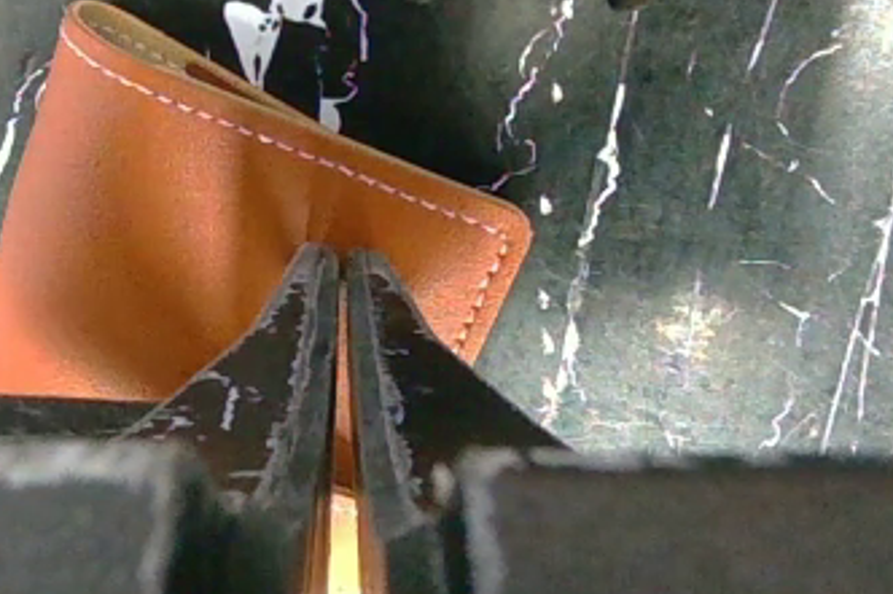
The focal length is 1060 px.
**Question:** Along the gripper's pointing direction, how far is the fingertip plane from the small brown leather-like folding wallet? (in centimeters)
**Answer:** 1.3 cm

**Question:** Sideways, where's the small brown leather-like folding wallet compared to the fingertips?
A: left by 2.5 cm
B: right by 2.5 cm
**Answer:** A: left by 2.5 cm

